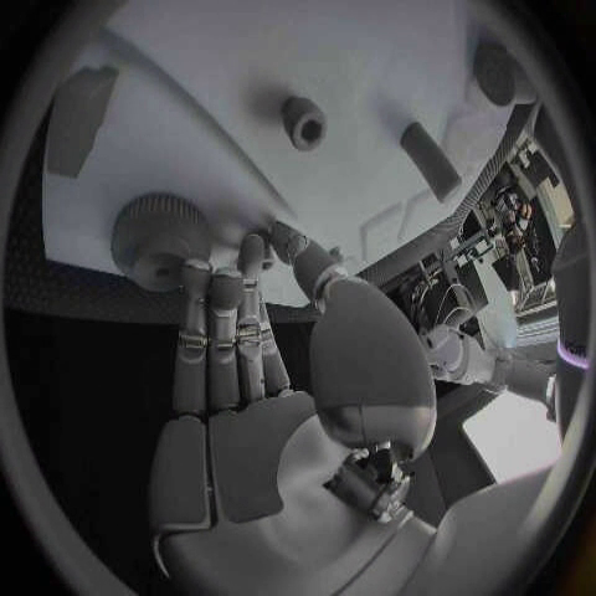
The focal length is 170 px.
Taking the small holed cylinder near [302, 122] as the reference, the spot at [349, 130] is farther away by 2.1cm.
Taking the oblong peg near [427, 160] as the reference, the spot at [268, 289] is farther away by 16.4cm.
Taking the round knurled disc near [159, 237] as the reference, the spot at [278, 286] is farther away by 16.2cm.
Taking the spot at [199, 198] as the reference, the spot at [219, 241] is farther away by 3.5cm.
Taking the spot at [173, 276] as the reference, the spot at [262, 220] is farther away by 2.7cm.
